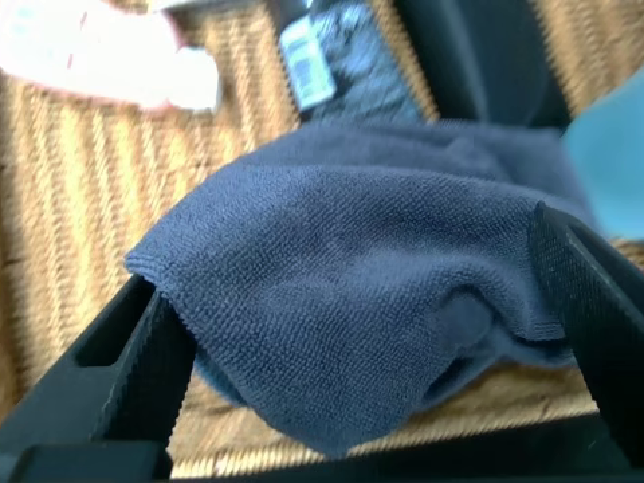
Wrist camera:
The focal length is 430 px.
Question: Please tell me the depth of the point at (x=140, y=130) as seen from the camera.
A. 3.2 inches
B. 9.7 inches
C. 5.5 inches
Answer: B

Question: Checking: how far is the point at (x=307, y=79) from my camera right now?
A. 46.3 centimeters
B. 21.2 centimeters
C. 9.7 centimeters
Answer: B

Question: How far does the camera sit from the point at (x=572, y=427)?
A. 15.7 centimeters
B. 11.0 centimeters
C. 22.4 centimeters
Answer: C

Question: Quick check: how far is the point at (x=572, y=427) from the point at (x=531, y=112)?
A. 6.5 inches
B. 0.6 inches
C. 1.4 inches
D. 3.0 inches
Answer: A

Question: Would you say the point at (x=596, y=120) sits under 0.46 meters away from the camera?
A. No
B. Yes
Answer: B

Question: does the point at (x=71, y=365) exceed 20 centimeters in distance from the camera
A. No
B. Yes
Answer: A

